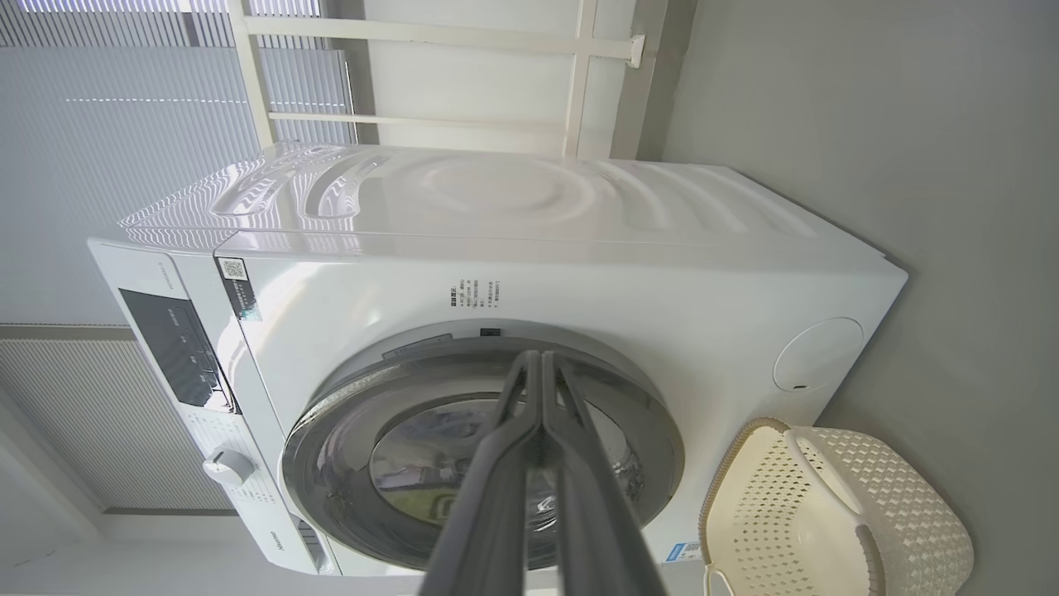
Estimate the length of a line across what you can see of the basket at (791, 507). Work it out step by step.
Physical size ≈ 26.8 cm
Edge pixels: (703, 507), (948, 507)
Size in pixels = 948 − 703 = 245 px
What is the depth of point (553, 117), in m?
1.03
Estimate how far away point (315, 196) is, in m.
0.41
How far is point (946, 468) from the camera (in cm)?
36.1
